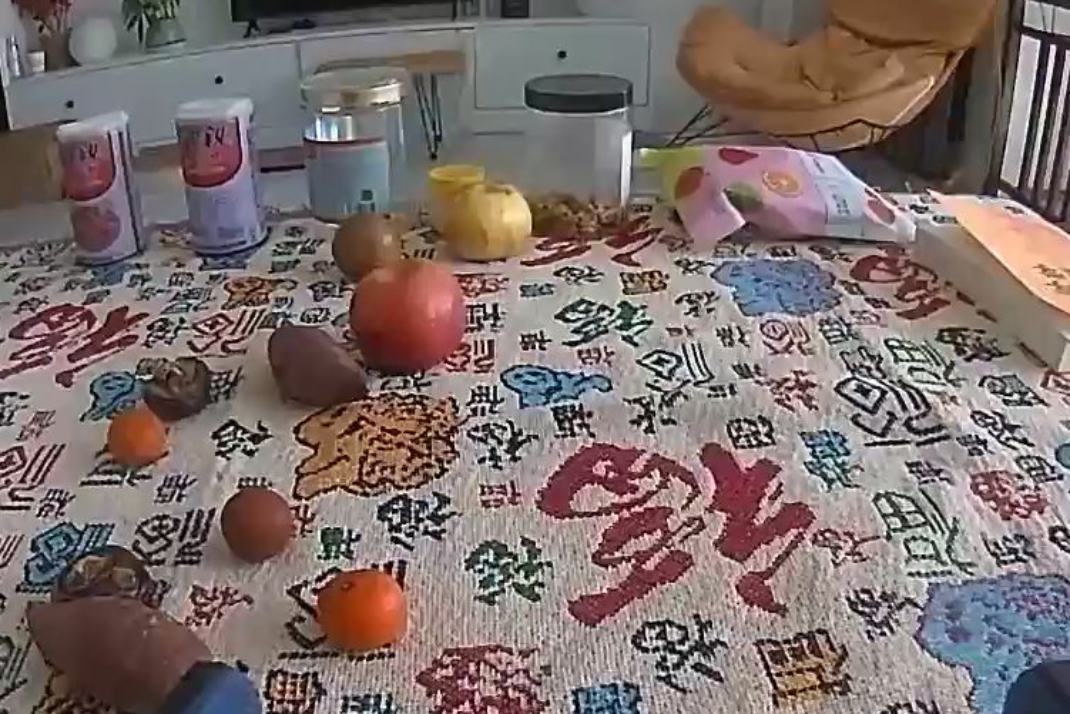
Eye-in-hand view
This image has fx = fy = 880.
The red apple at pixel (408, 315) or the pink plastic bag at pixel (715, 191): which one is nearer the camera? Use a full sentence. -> Comparing how far the red apple at pixel (408, 315) and the pink plastic bag at pixel (715, 191) are from the camera, the nearer is the red apple.
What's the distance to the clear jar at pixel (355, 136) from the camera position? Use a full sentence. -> The camera sees the clear jar at pixel (355, 136) at a depth of 626 millimetres.
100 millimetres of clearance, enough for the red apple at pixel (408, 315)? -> Yes.
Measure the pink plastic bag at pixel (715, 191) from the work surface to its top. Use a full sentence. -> In this pose, the height of the pink plastic bag at pixel (715, 191) is 55 millimetres.
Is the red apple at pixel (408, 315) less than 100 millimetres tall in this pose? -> Yes.
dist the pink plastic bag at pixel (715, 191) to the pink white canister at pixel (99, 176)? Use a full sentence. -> The estimated distance from the pink white canister at pixel (99, 176) to the pink plastic bag at pixel (715, 191) is 496 millimetres.
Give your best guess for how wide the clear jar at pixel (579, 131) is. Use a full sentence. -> For the clear jar at pixel (579, 131), the width is 82 millimetres.
